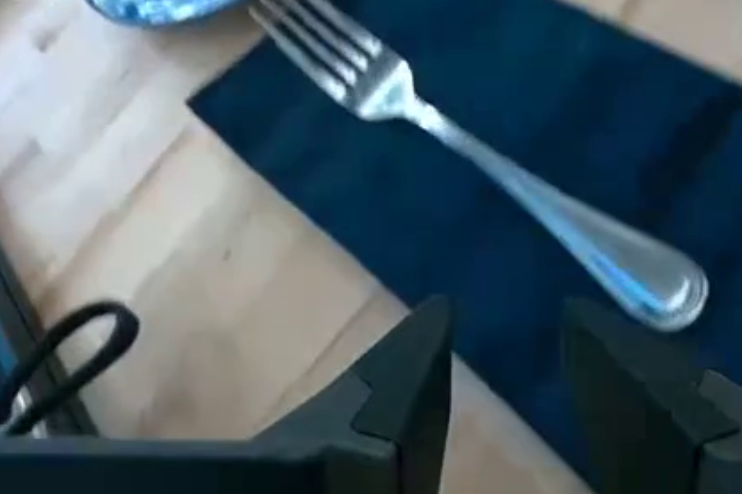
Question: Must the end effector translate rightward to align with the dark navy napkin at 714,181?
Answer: Yes

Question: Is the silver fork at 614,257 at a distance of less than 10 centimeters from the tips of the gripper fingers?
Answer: Yes

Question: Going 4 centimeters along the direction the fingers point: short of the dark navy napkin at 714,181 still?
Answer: Yes

